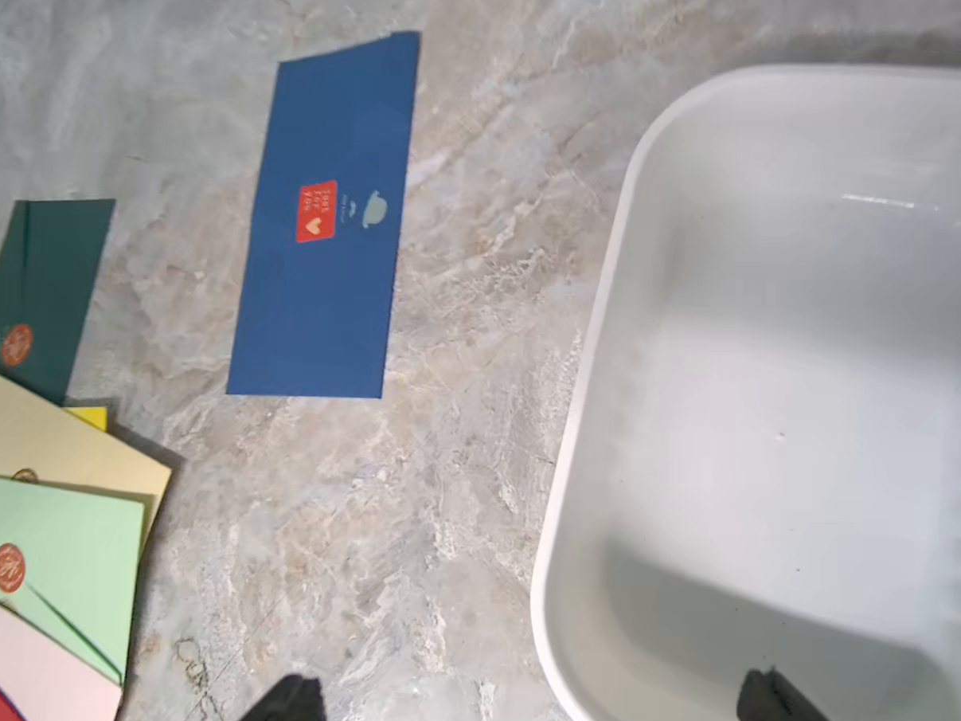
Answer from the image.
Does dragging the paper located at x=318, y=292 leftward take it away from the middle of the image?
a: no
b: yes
b
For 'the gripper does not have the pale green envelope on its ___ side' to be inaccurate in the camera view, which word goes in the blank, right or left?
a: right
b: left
b
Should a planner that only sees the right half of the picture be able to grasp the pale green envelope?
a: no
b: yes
a
